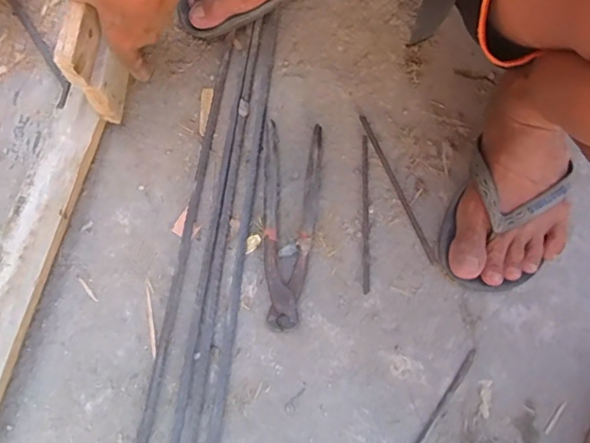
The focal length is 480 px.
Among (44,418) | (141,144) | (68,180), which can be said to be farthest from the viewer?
(141,144)

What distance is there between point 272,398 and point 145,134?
12.10 inches

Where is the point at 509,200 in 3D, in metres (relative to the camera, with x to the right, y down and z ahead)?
(0.207, -0.020, 0.464)

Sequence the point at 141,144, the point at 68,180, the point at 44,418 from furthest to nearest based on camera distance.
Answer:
the point at 141,144
the point at 68,180
the point at 44,418

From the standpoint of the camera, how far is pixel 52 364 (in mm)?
439

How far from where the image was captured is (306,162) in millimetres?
518

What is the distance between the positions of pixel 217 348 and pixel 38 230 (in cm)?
20.2

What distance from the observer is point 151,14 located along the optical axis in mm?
406

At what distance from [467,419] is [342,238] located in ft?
0.67

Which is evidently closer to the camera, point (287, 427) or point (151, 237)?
point (287, 427)

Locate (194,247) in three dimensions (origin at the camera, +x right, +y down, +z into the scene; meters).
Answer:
(-0.100, 0.026, 0.480)

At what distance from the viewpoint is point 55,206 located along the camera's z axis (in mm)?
462

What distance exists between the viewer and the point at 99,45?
450 mm

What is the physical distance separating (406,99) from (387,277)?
210 millimetres

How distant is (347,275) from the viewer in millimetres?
479

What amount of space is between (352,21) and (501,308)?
1.208 ft

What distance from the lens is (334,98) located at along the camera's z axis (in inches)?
21.40

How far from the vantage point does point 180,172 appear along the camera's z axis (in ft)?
1.68

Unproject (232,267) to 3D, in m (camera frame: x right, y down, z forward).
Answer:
(-0.061, 0.045, 0.471)

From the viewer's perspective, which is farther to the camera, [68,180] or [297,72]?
[297,72]

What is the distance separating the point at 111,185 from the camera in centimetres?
50.4

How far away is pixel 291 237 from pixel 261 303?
73 millimetres

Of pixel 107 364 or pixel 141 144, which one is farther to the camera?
pixel 141 144
